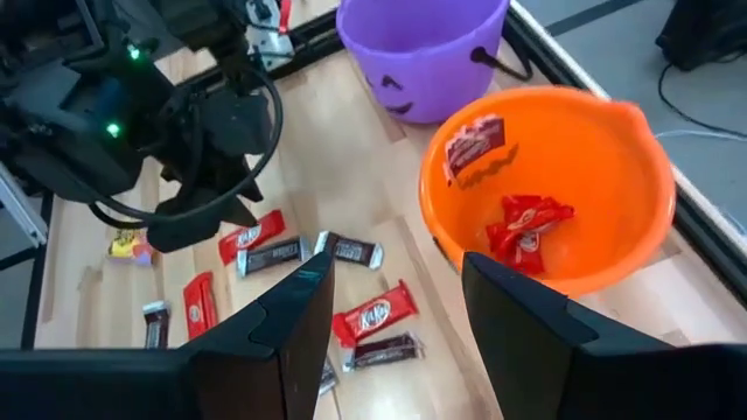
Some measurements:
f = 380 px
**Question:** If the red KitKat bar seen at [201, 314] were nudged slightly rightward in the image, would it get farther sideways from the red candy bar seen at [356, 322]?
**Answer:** no

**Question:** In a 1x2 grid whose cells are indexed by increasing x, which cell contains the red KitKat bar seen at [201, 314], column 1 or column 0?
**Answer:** column 0

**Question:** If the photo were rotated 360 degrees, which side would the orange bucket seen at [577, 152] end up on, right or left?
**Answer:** right

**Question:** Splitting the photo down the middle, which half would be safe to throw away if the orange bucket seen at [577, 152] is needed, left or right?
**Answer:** left

